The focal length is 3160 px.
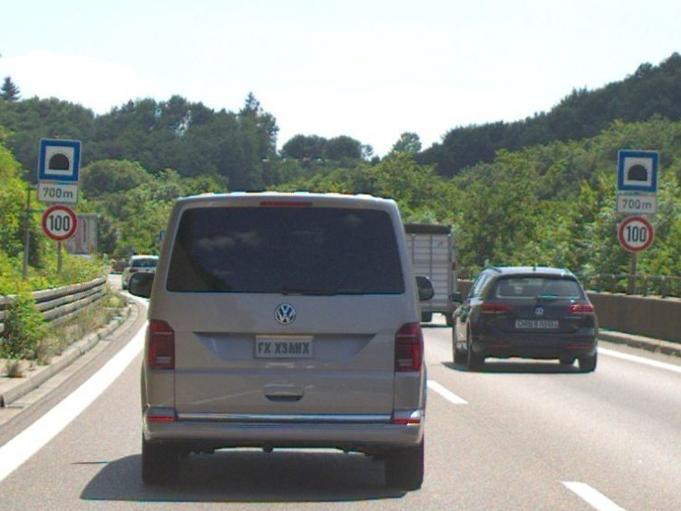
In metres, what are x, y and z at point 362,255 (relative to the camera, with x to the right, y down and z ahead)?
(0.14, -0.01, 19.46)

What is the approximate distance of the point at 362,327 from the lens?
1952 cm

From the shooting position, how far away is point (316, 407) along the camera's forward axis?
63.9ft

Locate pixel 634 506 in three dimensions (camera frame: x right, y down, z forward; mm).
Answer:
(1833, 1558, 19717)

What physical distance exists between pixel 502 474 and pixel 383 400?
2681 millimetres

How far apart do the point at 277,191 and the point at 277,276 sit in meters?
0.57

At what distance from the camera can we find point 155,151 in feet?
207

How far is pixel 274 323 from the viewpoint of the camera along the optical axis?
19528mm

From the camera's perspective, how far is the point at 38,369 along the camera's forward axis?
1422 inches

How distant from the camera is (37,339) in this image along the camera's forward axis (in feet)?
137

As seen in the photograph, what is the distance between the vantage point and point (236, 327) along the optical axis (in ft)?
64.0

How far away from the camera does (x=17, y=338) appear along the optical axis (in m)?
39.5

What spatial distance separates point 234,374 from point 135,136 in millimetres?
44615

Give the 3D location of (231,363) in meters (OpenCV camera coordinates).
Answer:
(-0.67, 0.67, 19.55)

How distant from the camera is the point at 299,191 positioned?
19790 mm

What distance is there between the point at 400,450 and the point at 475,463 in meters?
3.88
